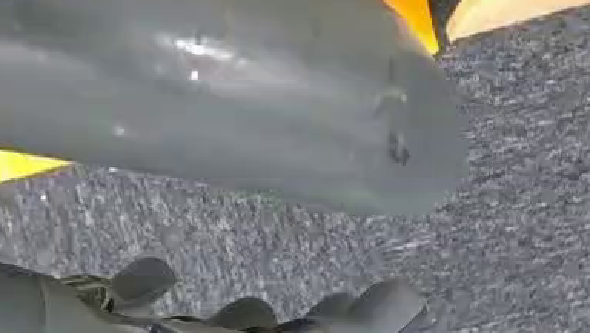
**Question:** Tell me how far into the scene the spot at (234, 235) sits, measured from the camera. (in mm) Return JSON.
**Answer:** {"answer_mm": 730}

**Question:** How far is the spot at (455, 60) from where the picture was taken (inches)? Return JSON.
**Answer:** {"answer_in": 27.0}

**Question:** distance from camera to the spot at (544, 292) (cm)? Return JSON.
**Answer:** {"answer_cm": 69.4}

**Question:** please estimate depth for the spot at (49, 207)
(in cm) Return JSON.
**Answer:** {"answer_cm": 75.2}

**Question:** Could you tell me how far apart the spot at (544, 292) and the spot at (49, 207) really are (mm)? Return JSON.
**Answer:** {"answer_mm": 542}

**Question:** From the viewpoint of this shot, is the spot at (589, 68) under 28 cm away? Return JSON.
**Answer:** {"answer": false}

